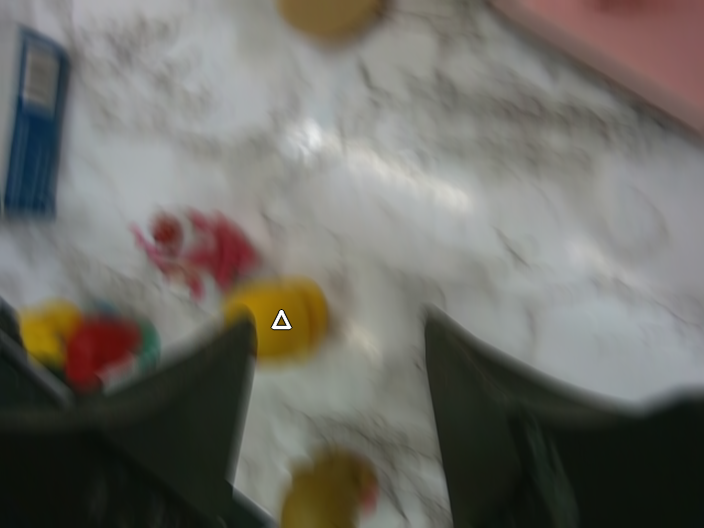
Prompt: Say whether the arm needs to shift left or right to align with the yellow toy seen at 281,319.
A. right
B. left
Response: B. left

